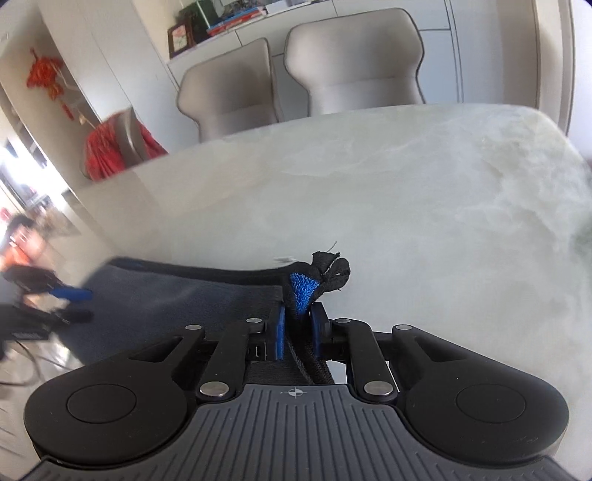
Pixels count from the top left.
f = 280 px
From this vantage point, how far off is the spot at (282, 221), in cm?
29.2 centimetres.
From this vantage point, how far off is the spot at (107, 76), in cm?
114.4 centimetres.
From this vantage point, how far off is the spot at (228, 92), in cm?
92.9 centimetres.
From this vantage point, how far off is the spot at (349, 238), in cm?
24.8 centimetres.
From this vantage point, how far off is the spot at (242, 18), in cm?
94.0 centimetres.
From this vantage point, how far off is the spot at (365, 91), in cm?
80.4 centimetres.
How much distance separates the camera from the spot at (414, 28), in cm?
59.1 centimetres.
